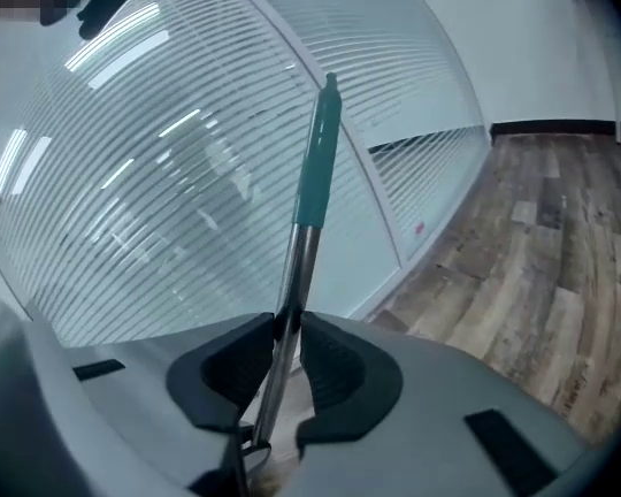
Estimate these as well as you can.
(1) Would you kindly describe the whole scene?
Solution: A gripper with dark fingertips holds a slim metal utensil or tool with a teal end. Behind it is a glass partition with horizontal stripes that reflects bright ceiling lights. To the right, a wood-look floor leads to a pale wall with a dark baseboard.
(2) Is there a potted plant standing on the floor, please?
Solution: No, there is no potted plant on the floor.
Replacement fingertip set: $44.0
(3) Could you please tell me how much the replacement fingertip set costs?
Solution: $44.0
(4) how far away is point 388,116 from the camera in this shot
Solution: Somewhere near 38.4cm.
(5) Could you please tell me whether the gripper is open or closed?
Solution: The gripper is closed around a metal shaft.
